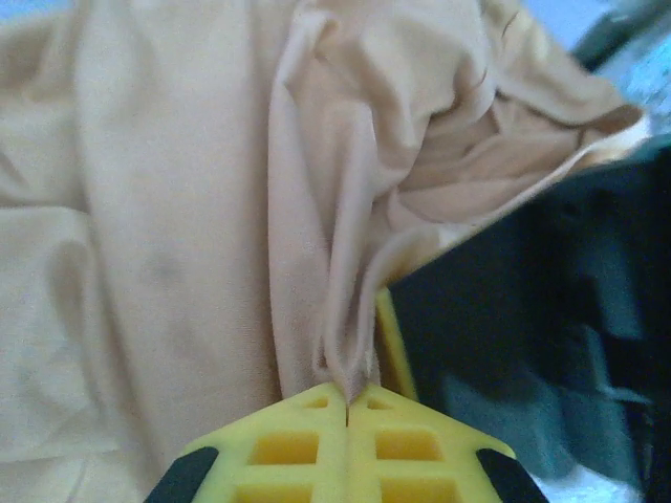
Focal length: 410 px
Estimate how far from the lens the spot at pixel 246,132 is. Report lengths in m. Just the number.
0.158
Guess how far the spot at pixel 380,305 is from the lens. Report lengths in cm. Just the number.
9.7
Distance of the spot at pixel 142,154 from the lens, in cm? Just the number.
14.9
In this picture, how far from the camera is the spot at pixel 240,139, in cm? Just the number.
15.7
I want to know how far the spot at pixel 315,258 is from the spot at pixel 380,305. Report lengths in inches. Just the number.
1.1
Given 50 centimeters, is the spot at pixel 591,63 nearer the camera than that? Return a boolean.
True
